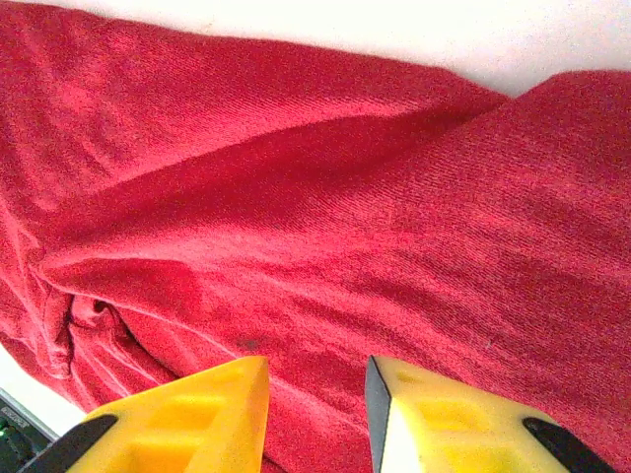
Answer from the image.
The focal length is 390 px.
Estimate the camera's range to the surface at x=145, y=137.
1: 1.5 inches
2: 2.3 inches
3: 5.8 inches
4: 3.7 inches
3

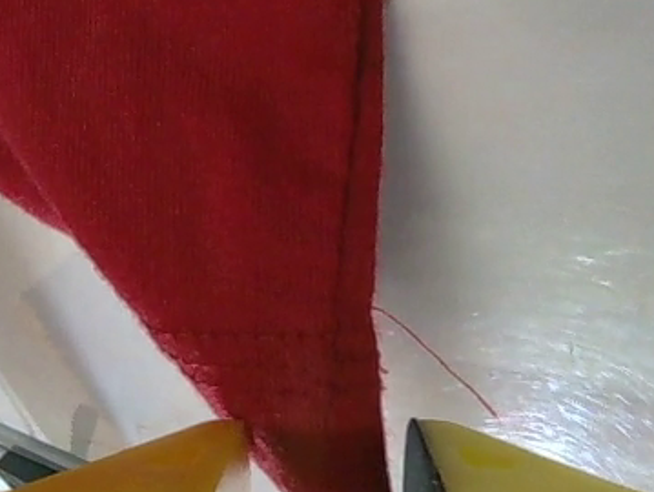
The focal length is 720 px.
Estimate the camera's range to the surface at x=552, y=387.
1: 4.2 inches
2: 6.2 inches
1

